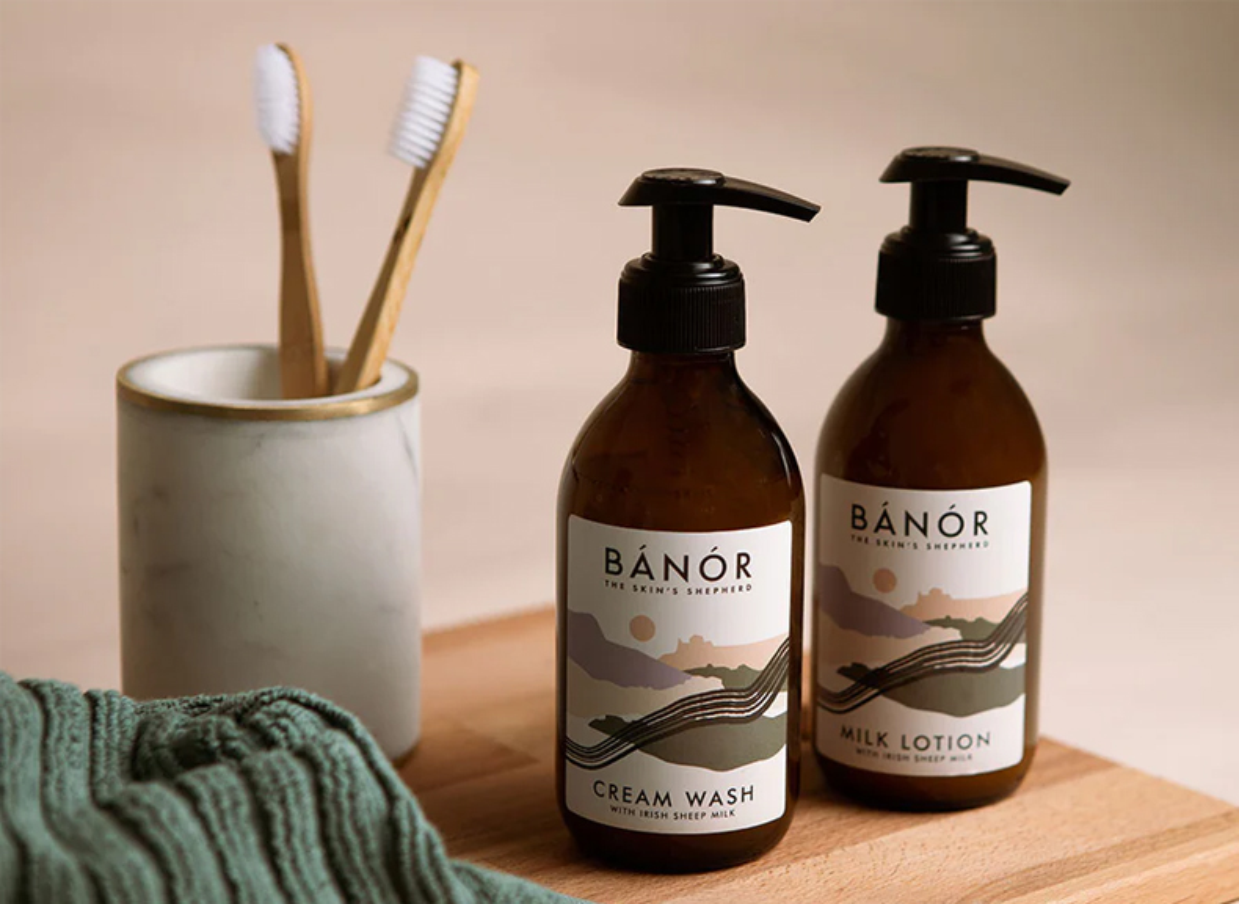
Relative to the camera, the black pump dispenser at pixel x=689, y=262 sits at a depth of 66 cm.
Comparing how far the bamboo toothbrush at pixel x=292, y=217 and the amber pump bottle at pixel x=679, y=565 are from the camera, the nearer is the amber pump bottle.
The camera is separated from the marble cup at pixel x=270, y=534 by 72 cm.
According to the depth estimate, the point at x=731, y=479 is 67 cm from the camera.
